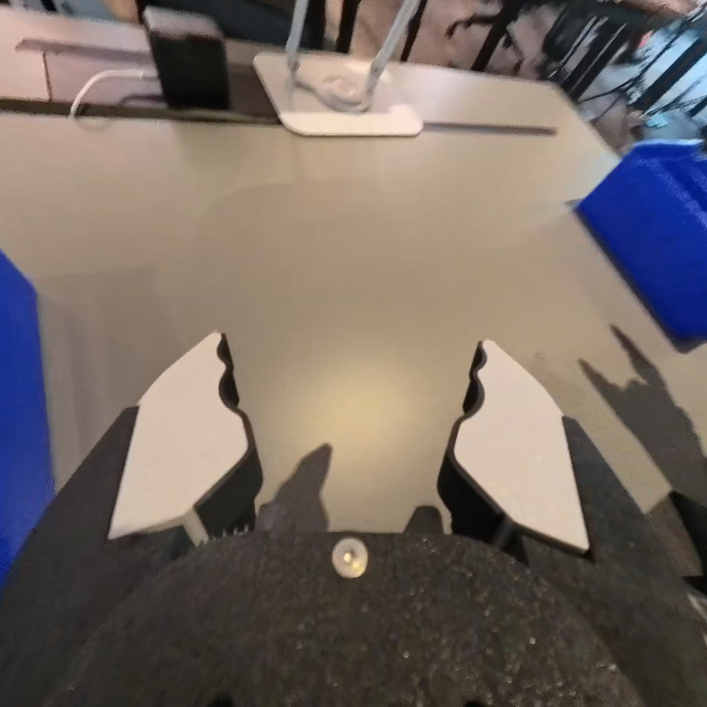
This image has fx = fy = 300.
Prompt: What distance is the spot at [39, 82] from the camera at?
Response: 306 mm

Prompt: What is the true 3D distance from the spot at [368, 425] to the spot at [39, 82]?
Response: 483 mm

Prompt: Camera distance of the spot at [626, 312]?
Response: 435 mm

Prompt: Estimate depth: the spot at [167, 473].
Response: 66 mm

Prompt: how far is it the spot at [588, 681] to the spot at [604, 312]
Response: 511 mm

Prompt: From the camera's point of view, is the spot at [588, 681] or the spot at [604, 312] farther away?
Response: the spot at [604, 312]

